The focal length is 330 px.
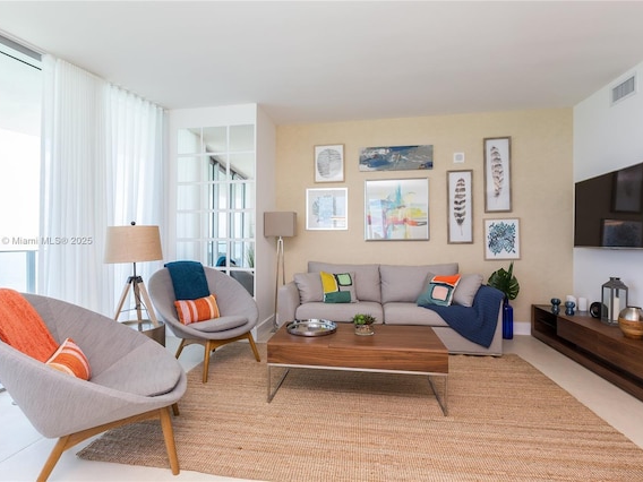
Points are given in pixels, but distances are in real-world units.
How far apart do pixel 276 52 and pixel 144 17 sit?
1.01 metres

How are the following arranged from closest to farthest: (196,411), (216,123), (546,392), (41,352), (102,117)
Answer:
1. (41,352)
2. (196,411)
3. (546,392)
4. (102,117)
5. (216,123)

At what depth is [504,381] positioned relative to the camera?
2.78 metres

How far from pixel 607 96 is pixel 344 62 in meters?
2.83

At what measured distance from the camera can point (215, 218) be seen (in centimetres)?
415

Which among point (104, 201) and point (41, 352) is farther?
point (104, 201)

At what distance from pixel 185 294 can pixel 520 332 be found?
3973 millimetres

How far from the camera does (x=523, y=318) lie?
427cm

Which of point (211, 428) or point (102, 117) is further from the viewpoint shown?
point (102, 117)

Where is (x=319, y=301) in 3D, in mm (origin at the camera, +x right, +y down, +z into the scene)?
(-26, 691, 3816)

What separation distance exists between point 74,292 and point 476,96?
15.0 ft

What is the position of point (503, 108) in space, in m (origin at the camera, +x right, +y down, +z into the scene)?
(2.22, -1.63, 4.19)

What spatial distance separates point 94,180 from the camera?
125 inches

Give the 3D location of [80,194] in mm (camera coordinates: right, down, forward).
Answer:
(-2240, -437, 3025)

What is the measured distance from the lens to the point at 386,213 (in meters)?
4.47

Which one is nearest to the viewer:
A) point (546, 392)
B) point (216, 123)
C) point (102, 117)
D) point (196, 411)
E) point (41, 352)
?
point (41, 352)

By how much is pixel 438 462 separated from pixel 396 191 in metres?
3.26

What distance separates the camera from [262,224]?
419 centimetres

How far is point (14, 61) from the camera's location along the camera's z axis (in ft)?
9.00

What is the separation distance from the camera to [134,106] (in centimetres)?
364

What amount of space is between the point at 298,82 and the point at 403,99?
1.26m

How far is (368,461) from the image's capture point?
1.76m
